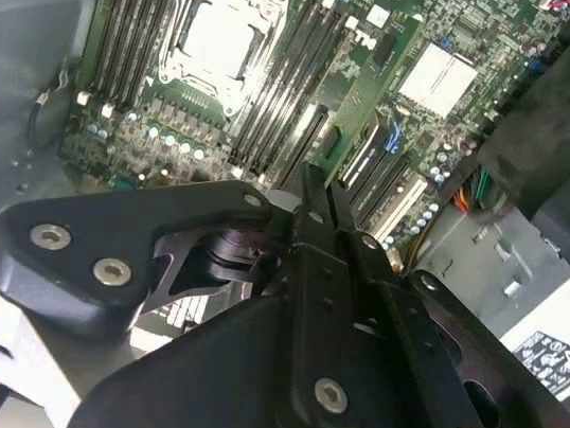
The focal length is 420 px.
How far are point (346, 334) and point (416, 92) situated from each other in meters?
0.279

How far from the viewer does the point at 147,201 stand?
3.75 inches

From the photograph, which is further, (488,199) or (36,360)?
(488,199)

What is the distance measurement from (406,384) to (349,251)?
53 millimetres

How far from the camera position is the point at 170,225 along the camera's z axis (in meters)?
0.092

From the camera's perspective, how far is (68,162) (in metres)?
0.376

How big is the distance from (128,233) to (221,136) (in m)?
0.281

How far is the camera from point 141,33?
314 millimetres

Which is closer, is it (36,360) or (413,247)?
(36,360)

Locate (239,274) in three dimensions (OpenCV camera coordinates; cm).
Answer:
(-1.2, 1.7, 11.5)

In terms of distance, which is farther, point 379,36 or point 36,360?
point 379,36

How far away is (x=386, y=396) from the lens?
0.257 ft

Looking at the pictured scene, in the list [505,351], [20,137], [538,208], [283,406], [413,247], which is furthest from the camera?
[413,247]

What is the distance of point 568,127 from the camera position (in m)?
0.248

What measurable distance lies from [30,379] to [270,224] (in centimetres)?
6.8

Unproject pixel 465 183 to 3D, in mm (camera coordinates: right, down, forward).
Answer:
(149, -25, 343)

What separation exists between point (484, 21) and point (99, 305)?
327mm

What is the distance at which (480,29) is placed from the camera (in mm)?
300

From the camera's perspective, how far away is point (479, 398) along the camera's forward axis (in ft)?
0.326

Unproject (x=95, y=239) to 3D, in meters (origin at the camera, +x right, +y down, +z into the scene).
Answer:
(-0.035, 0.005, 0.079)

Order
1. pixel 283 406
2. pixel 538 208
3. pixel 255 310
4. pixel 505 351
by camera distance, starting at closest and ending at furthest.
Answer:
pixel 283 406 < pixel 255 310 < pixel 505 351 < pixel 538 208

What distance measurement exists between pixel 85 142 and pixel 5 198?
0.102 m

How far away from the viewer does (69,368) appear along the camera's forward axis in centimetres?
6.6
